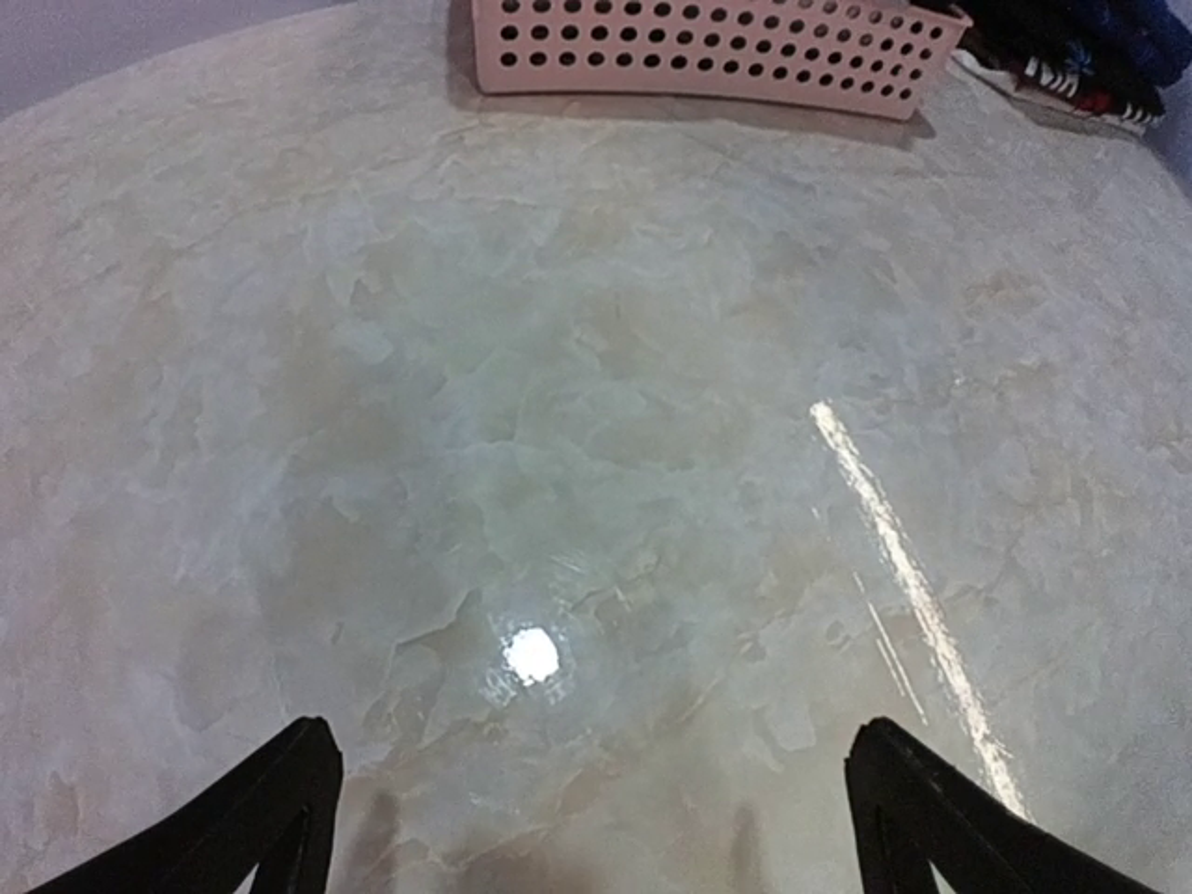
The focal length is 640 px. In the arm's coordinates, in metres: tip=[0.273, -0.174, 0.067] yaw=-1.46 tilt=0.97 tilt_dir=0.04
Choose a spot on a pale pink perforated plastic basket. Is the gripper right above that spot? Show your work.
Pale pink perforated plastic basket: at (833, 54)
Spot straight below the gripper: (565, 770)
Error right in the image ≈ 0.137 m
Error up in the image ≈ 0.336 m
Image right, in the arm's axes = (cos(yaw), sin(yaw)) = (cos(-1.46), sin(-1.46)) = (0.111, -0.994)
Image up, in the arm's axes = (-sin(yaw), cos(yaw)) = (0.994, 0.111)
Move = error right · image right + error up · image up = 0.137 · (0.111, -0.994) + 0.336 · (0.994, 0.111) = (0.349, -0.099) m
New position = tip + move = (0.273, -0.174) + (0.349, -0.099) = (0.622, -0.273) m
Length of the move = √(0.349² + (-0.099)²) = 0.363 m
Lined up (within 0.02 m)? 0.363 ≥ 0.02, so no
